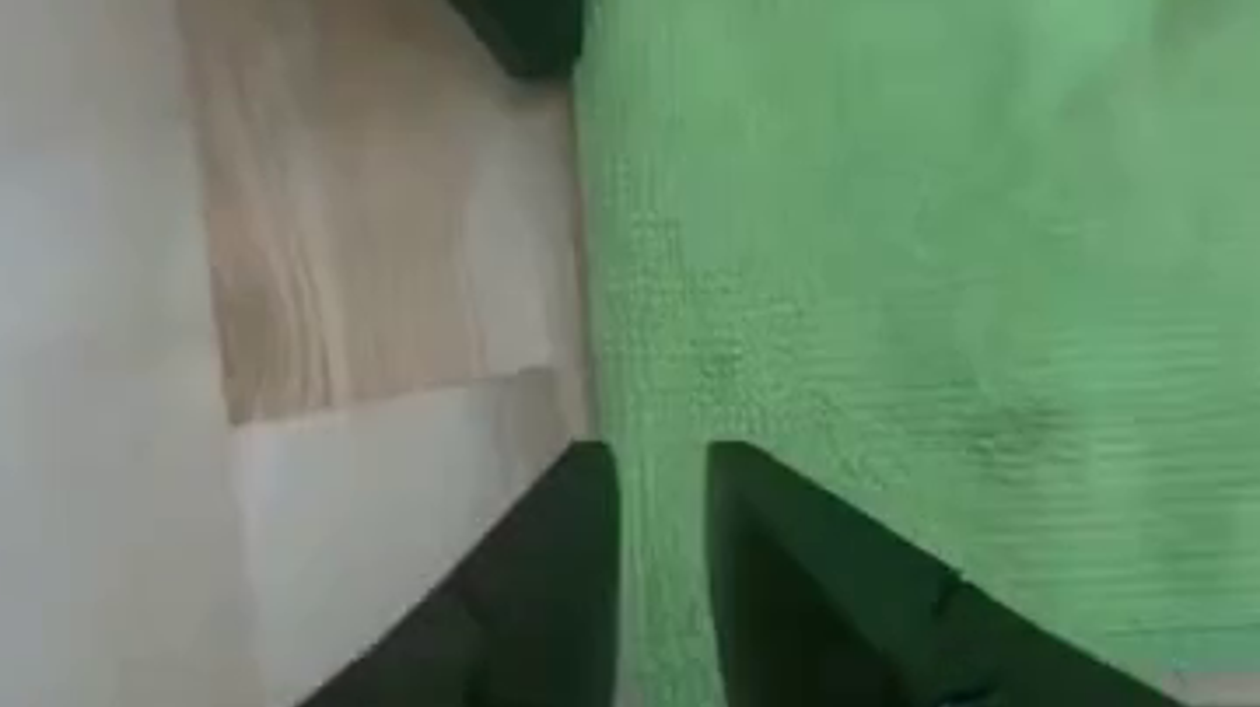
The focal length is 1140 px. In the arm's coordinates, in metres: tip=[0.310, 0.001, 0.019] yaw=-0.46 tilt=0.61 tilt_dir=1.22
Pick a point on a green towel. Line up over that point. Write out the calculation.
Green towel: at (1125, 89)
Going straight down, the gripper lands at: (652, 500)
Offset right in the picture ~ 0.063 m
Offset up in the picture ~ 0.053 m
Picture right, in the arm's axes = (cos(yaw), sin(yaw)) = (cos(-0.46), sin(-0.46)) = (0.896, -0.444)
Picture up, in the arm's axes = (-sin(yaw), cos(yaw)) = (0.444, 0.896)
Move = offset right * picture right + offset up * picture up = 0.063 * (0.896, -0.444) + 0.053 * (0.444, 0.896) = (0.080, 0.020) m
Target = tip + move = (0.310, 0.001) + (0.080, 0.020) = (0.390, 0.021) m
Length of the move = sqrt(0.080**2 + 0.020**2) = 0.082 m
Already lined up (within 0.02 m)? 0.082 >= 0.02, so no
